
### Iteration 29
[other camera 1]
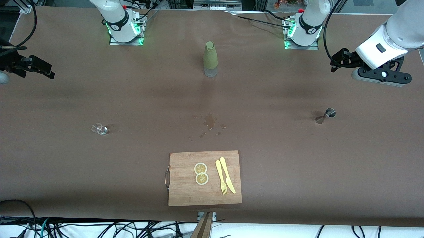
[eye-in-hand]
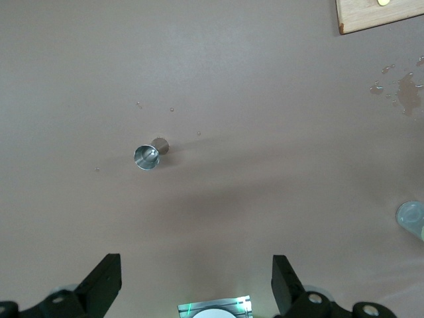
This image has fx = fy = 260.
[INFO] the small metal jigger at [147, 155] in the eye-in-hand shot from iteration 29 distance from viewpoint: 0.486 meters.

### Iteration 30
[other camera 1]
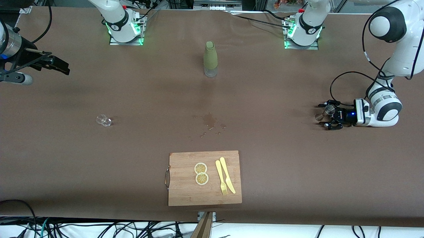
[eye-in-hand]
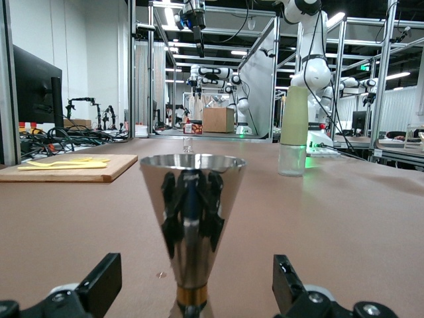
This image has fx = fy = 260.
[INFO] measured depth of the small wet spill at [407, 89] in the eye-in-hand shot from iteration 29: 0.555 meters.
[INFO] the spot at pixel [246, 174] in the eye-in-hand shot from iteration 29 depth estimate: 0.604 meters.
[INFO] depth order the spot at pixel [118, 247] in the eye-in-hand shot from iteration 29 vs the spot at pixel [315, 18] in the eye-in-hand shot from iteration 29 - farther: The spot at pixel [118, 247] in the eye-in-hand shot from iteration 29.
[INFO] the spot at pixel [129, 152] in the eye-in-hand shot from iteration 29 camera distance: 0.593 meters.
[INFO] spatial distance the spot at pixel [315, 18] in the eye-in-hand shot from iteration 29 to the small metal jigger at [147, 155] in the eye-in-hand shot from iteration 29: 0.440 meters.
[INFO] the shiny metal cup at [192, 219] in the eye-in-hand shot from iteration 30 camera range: 0.131 meters.
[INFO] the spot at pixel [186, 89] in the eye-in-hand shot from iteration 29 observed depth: 0.559 meters.
